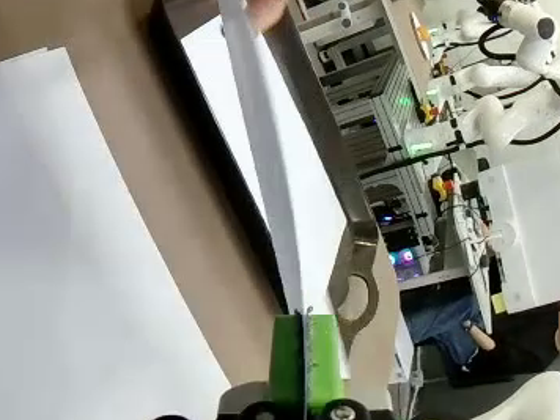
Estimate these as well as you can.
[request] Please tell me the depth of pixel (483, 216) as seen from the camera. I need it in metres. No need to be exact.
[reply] 2.4 metres.
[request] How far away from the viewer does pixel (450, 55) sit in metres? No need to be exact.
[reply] 3.6 metres.
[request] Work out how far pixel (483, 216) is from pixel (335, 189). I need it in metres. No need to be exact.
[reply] 1.9 metres.
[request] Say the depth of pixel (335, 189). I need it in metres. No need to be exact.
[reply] 0.7 metres.
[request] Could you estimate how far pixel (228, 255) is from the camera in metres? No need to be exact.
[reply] 0.4 metres.
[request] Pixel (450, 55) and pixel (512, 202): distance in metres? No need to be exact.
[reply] 1.7 metres.
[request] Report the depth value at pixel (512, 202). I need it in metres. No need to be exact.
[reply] 2.2 metres.
